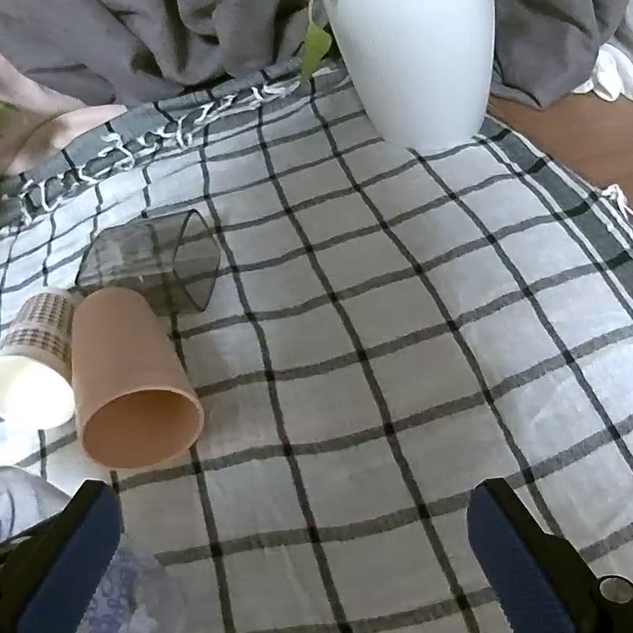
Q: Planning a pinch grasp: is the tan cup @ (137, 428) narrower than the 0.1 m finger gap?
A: Yes.
